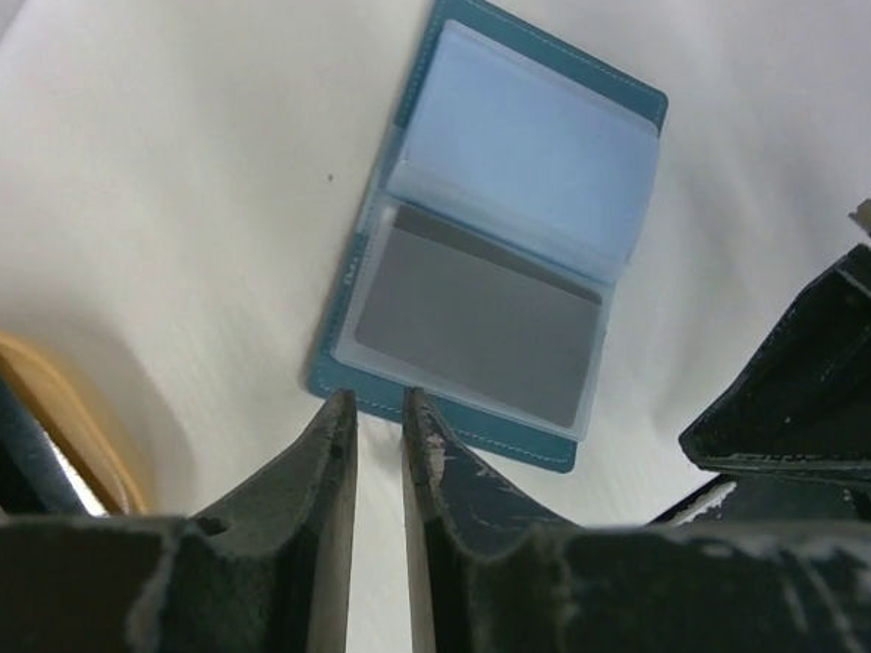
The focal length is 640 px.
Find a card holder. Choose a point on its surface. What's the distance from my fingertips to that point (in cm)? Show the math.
Where the fingertips would meet: pixel (378, 404), depth ≈ 14.9 cm
Card holder: pixel (516, 162), depth ≈ 23.1 cm
Forward = object depth − fingertip depth = 23.1 − 14.9 = 8.2 cm
Right of the fingertips ≈ 4.9 cm
Down from the fingertips ≈ -7.8 cm
Total distance = √(forward² + right² + down²) = √(8.2² + 4.9² + (-7.8)²) = 12.3 cm
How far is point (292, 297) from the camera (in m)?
0.217
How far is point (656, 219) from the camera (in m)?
0.257
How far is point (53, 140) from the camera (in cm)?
20.1
